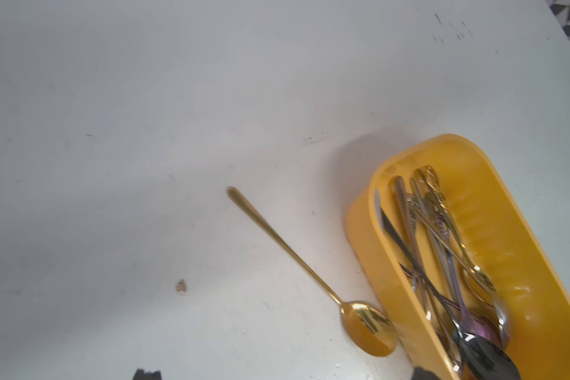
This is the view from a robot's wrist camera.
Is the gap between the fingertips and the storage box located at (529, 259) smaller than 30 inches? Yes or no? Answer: yes
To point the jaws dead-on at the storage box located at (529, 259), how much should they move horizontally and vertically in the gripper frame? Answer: right 10.6 inches and down 2.6 inches
